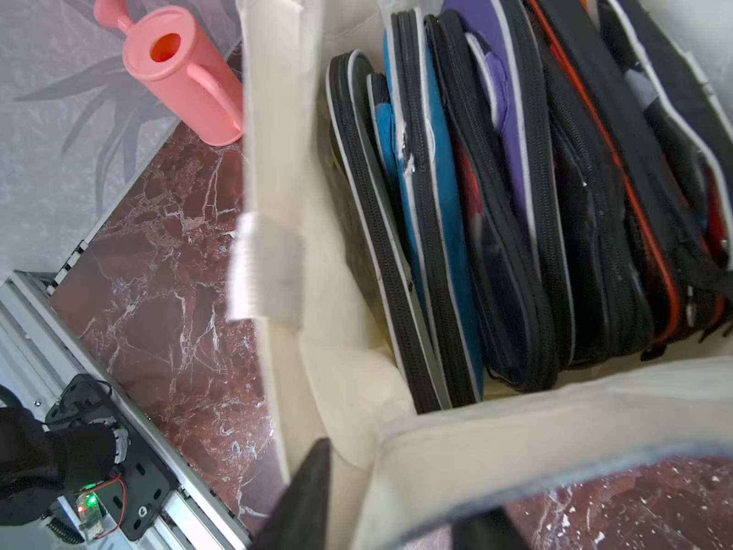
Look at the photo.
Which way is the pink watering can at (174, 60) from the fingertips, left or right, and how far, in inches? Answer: left by 9.4 inches
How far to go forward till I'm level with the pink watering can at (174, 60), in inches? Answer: 13.4 inches
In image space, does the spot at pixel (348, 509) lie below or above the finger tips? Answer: below
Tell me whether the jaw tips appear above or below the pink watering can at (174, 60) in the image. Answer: below
